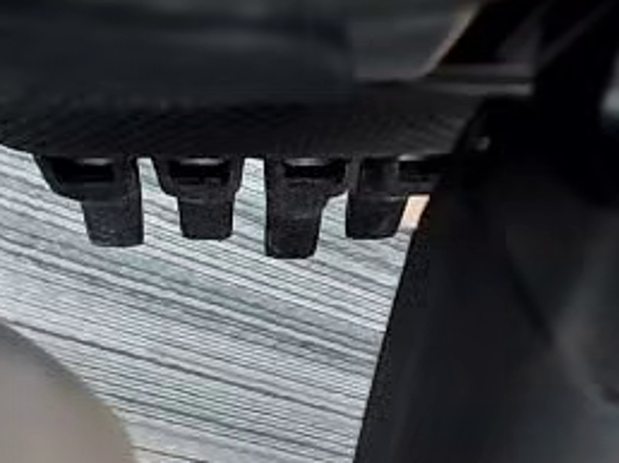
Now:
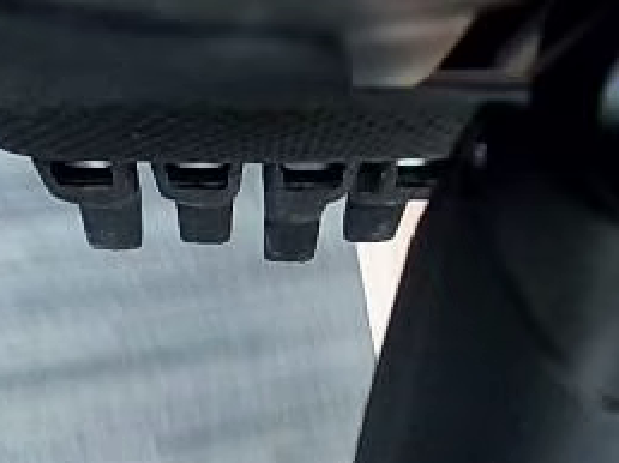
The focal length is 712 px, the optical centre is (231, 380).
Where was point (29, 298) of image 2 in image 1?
[134, 385]
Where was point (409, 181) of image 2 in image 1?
on the gripper
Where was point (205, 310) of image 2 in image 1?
out of view
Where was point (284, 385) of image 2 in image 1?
out of view
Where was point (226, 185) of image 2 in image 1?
on the gripper
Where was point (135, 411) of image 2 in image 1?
out of view
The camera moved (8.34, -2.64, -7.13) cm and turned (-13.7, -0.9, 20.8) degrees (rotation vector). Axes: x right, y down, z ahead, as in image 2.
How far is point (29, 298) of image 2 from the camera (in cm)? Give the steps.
Match in image 1: (134, 385)
Lens distortion: small
With the camera's turn undone = (134, 385) rotated by (13.7, 0.9, -20.8) degrees = (120, 249)
Disparity in x = 120 - 29 = 91 px
Pixels from centre = 120 - 231 = -111 px
Depth = (focal length * move right - pixels from centre * move ahead) / disparity = (712 * 8.34 - (-111) * (-7.13)) / 91 = (5938.08 - 791.43) / 91 = 5146.65 / 91 = 56.6 cm
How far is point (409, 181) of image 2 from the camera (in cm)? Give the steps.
Match in image 1: it moves with the camera, so can't triangulate
Depth by eye ~ 11.8 cm
